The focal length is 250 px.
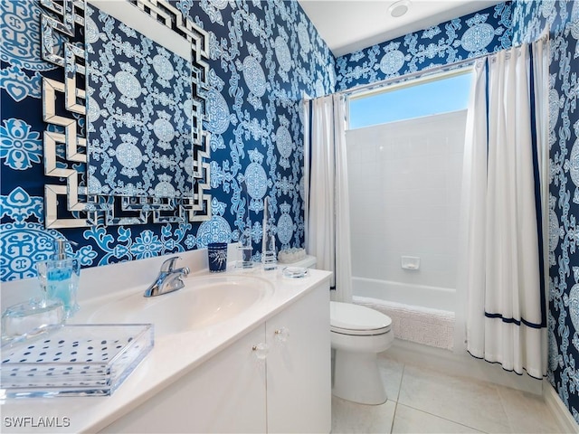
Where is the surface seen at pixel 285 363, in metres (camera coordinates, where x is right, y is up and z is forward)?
(-0.01, -0.48, 0.84)

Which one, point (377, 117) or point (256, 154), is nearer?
point (256, 154)

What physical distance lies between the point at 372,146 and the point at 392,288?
1.45 metres

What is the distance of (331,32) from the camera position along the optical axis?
7.73 ft

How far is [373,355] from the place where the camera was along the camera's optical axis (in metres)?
1.48

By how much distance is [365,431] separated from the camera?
125 cm

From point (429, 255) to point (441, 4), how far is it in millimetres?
2123

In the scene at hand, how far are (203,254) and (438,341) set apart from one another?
5.33ft

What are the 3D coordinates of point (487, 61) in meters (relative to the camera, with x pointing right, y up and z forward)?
(1.19, 0.94, 1.52)

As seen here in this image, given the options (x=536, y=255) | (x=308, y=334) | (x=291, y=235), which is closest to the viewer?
(x=308, y=334)

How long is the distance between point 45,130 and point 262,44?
4.44ft

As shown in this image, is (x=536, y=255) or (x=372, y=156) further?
(x=372, y=156)

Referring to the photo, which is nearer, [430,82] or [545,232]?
[545,232]

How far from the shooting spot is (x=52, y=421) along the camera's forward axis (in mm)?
352

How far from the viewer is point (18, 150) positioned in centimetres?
69

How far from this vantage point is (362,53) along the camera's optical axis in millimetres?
2643

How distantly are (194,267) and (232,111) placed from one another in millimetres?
854

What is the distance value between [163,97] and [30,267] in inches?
30.0

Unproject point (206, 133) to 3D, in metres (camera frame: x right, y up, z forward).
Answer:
(-0.40, 0.41, 1.23)

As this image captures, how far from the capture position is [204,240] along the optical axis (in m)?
1.24

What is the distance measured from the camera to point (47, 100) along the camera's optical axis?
74 cm

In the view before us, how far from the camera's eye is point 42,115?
2.41 ft

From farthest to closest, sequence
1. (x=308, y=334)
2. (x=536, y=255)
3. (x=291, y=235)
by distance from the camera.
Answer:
(x=291, y=235), (x=536, y=255), (x=308, y=334)
